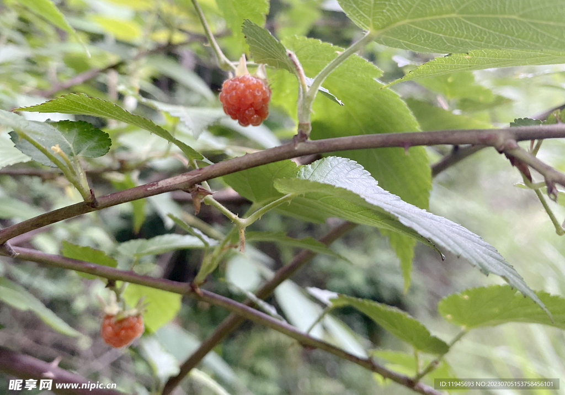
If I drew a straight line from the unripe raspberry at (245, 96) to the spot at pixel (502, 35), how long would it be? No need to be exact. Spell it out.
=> six centimetres
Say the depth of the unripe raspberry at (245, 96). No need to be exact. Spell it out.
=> twelve centimetres
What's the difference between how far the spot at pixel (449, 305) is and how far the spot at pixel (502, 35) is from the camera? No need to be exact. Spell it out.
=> six centimetres
